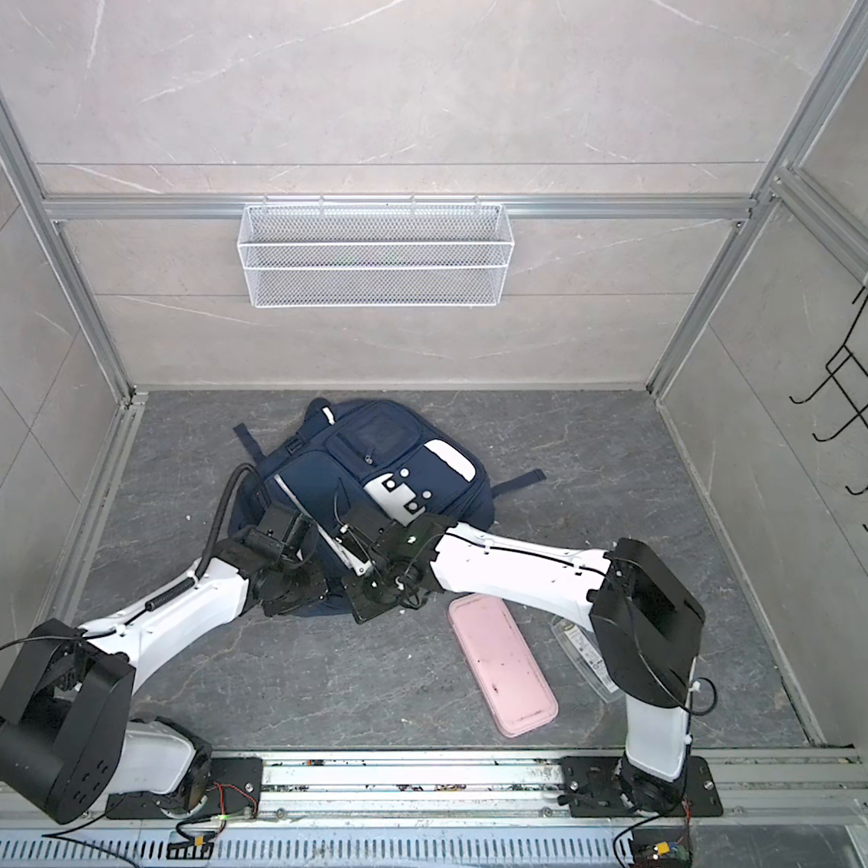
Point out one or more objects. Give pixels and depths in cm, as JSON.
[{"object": "white wire mesh basket", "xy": [462, 259], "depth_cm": 90.6}]
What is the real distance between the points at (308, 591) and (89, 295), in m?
0.72
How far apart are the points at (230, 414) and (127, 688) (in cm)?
80.1
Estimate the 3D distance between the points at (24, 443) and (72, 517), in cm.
21.8
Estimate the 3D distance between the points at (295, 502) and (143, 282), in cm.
51.7
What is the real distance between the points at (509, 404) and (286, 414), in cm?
48.1
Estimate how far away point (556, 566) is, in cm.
52.9
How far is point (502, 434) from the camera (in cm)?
115.6
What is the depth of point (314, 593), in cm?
78.4
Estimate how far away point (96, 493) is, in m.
1.12
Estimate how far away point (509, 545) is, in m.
0.58
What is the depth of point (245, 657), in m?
0.86
